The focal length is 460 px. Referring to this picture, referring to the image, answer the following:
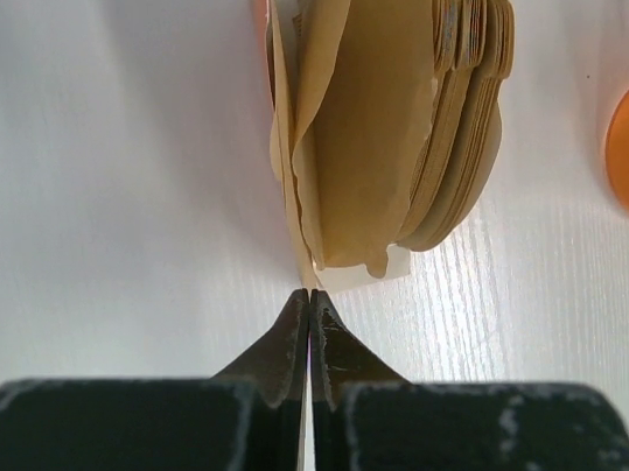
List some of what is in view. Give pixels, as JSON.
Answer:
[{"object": "outermost filter", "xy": [288, 196]}]

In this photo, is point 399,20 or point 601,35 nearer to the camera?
point 399,20

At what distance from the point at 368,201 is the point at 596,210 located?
155mm

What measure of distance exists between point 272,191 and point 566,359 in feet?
0.604

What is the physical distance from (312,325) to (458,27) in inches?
3.18

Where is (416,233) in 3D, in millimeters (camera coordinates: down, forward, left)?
(-1, 170, -38)

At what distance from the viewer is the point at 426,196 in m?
0.151

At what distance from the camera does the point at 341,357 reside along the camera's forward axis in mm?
91

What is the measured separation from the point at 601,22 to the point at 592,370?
18.4cm

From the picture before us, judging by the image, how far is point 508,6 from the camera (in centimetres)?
11.0

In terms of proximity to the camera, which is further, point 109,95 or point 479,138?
point 109,95

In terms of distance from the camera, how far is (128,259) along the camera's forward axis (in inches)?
8.24

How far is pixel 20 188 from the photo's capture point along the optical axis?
200 millimetres

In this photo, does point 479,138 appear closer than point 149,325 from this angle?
Yes

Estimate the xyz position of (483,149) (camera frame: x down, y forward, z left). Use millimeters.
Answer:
(-25, 135, -50)

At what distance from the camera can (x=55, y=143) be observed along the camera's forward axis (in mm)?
201

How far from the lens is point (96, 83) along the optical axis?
20.1 centimetres

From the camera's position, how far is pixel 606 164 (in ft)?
0.784
